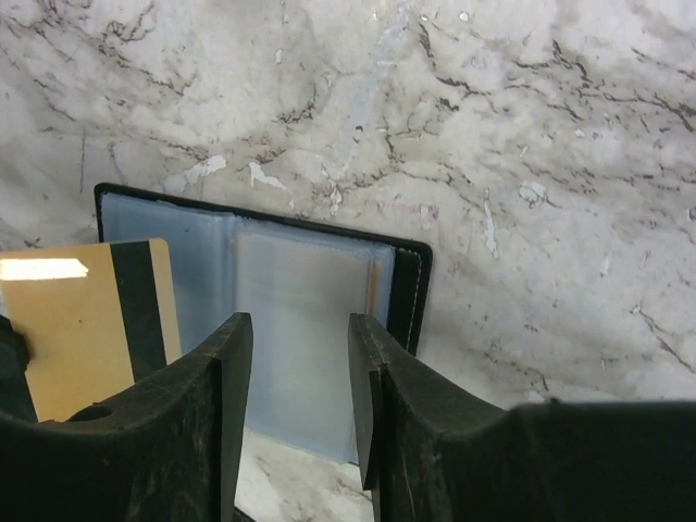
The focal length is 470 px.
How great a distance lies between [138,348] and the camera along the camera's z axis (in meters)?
0.168

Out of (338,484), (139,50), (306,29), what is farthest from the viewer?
(338,484)

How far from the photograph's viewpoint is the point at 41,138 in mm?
224

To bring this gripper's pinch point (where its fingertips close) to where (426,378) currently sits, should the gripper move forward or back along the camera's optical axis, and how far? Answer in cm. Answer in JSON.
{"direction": "back", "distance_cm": 5.7}

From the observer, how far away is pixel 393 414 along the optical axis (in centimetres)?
7.8

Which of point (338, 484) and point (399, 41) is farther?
point (338, 484)

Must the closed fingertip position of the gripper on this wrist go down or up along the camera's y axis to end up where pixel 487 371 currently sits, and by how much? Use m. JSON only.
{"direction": "down", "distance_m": 0.021}

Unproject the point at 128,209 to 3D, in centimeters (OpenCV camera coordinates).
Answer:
(-9.7, -2.3, 20.3)

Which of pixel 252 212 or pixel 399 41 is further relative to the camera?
pixel 252 212

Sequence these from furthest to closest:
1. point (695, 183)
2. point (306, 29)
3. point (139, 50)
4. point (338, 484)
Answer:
point (338, 484), point (139, 50), point (306, 29), point (695, 183)

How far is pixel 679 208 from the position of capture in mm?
139

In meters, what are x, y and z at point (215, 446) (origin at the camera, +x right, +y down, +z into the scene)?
(-0.026, 0.037, 0.092)

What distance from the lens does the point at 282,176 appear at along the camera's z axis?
0.182 meters

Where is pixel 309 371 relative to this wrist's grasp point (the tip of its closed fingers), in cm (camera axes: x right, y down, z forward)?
(-0.1, 2.6, 4.3)

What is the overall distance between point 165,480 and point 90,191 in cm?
19.9

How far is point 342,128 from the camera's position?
168mm

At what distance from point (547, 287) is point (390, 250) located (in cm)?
5.3

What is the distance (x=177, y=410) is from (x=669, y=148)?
0.473ft

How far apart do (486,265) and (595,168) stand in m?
0.044

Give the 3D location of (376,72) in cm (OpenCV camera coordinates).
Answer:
(0.9, -6.3, 15.8)

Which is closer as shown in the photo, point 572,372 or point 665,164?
point 665,164

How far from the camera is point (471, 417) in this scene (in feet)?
0.231

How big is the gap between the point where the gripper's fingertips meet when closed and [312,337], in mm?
41

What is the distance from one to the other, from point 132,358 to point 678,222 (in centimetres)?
18.3

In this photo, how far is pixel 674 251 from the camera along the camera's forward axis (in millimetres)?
143

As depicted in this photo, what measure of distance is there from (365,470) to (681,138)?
12.3 cm

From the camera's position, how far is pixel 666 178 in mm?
138
